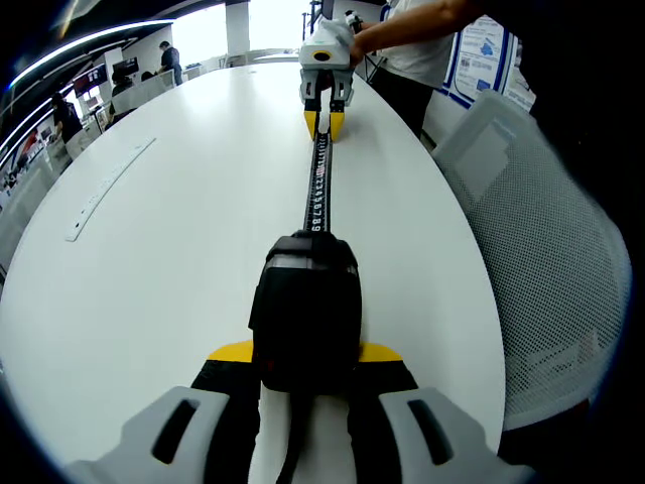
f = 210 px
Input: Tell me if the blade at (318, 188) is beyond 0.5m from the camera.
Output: No
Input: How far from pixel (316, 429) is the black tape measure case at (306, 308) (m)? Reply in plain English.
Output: My estimate is 0.104m.
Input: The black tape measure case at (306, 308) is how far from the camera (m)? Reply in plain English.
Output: 0.075m.
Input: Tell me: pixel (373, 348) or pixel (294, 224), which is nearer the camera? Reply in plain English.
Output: Pixel (373, 348).
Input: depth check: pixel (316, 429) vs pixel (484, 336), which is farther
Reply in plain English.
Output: Probably pixel (484, 336).
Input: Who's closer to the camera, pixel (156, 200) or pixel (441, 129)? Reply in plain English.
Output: Pixel (156, 200) sits closer.
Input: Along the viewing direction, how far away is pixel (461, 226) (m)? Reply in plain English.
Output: Roughly 0.220m from the viewpoint.
